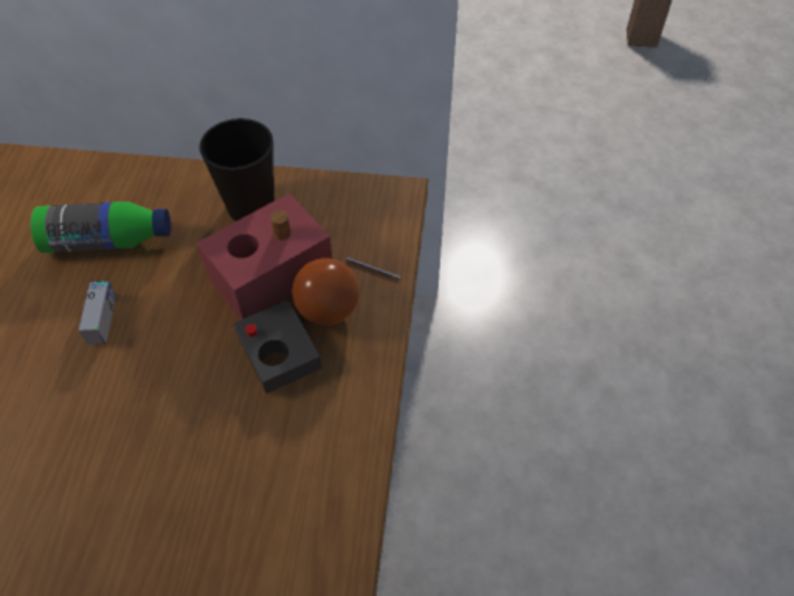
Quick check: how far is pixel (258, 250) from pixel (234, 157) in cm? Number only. 14.4
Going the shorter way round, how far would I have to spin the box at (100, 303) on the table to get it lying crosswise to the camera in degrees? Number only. 87
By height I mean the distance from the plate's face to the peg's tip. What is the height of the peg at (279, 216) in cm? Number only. 2.6
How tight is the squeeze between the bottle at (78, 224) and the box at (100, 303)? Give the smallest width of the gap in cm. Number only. 5.0
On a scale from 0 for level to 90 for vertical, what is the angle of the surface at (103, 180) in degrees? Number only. 0
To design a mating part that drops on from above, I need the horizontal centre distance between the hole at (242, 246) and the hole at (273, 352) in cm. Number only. 11.0
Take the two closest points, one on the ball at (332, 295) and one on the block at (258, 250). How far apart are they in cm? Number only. 0.6
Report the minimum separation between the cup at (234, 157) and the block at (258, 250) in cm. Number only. 2.5
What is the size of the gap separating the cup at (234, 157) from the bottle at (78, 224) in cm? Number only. 5.8
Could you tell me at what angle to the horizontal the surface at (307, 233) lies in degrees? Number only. 0
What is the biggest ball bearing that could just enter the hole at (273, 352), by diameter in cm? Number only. 3.0
